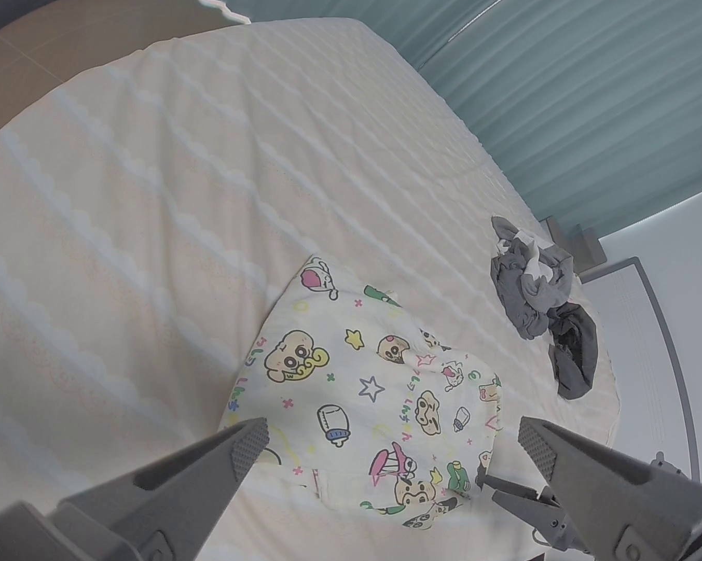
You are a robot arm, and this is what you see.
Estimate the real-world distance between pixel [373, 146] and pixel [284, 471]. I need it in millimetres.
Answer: Approximately 511 mm.
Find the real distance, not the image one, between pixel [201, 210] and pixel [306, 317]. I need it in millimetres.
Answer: Approximately 149 mm.
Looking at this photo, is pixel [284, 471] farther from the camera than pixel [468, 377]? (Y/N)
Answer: N.
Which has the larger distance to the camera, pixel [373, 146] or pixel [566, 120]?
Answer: Pixel [566, 120].
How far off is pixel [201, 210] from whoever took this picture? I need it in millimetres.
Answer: Approximately 249 mm.
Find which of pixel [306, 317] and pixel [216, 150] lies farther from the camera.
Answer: Pixel [216, 150].
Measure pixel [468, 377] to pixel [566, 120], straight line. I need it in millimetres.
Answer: Approximately 1557 mm.
